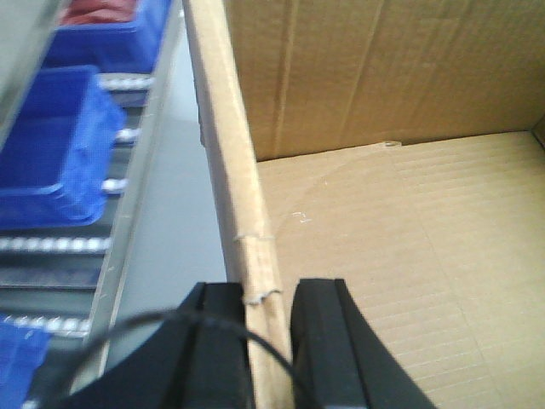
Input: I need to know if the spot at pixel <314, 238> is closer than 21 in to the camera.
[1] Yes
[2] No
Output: [1]
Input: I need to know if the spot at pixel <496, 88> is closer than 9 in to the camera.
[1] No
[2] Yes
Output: [1]
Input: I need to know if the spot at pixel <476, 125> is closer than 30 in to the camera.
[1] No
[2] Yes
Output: [2]
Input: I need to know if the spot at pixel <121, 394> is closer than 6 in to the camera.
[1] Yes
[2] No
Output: [1]
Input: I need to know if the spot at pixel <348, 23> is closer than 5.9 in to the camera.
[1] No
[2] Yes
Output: [1]
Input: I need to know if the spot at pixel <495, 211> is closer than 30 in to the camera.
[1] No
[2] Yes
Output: [2]
